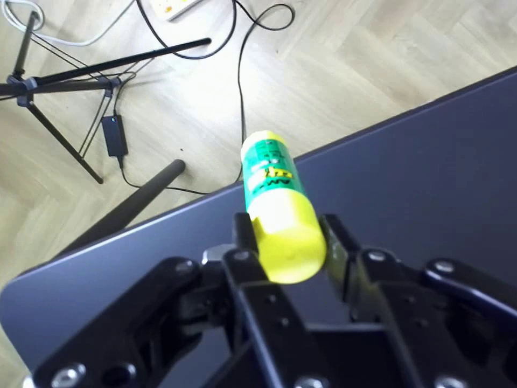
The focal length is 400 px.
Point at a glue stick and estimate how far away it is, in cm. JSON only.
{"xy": [292, 247], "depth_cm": 15.6}
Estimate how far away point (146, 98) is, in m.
1.113
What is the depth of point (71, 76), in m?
0.782
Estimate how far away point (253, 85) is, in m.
1.052
